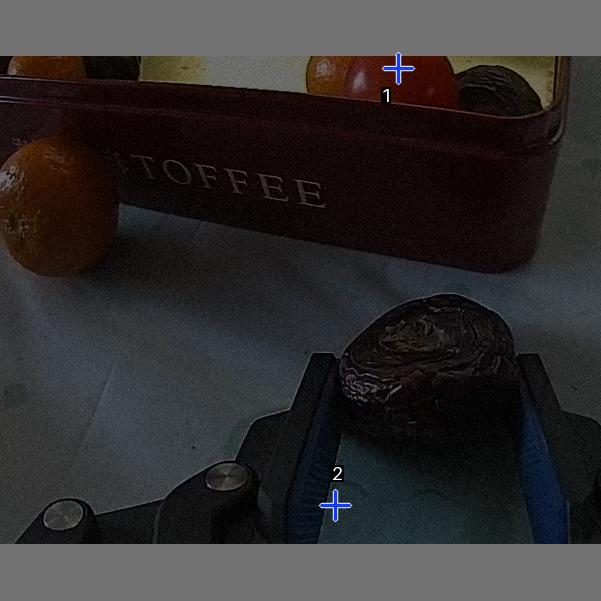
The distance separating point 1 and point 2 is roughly 10.3 centimeters.
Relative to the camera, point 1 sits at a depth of 12.4 centimeters.
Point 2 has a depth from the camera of 11.8 centimeters.
